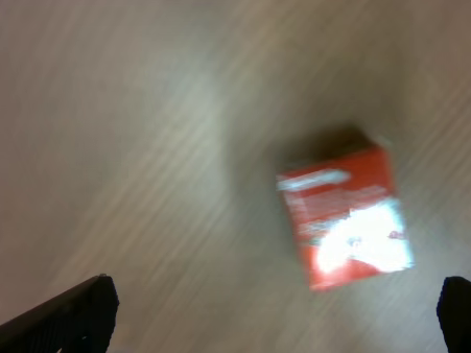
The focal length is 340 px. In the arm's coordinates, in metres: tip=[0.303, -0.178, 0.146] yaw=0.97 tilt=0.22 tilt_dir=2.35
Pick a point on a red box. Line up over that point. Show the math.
Red box: at (339, 193)
Spot straight below the gripper: (265, 174)
Gap right in the image: about 0.048 m
Gap up in the image: about -0.006 m
Image right, in the arm's axes = (cos(yaw), sin(yaw)) = (cos(0.97), sin(0.97)) = (0.565, 0.825)
Image up, in the arm's axes = (-sin(yaw), cos(yaw)) = (-0.825, 0.565)
Move = gap right * image right + gap up * image up = 0.048 * (0.565, 0.825) + (-0.006) * (-0.825, 0.565) = (0.032, 0.036) m
Target = tip + move = (0.303, -0.178) + (0.032, 0.036) = (0.335, -0.142) m
Distance to move = sqrt(0.032^2 + 0.036^2) = 0.048 m
Lined up before moving (within 0.02 m)? 0.048 >= 0.02, so no
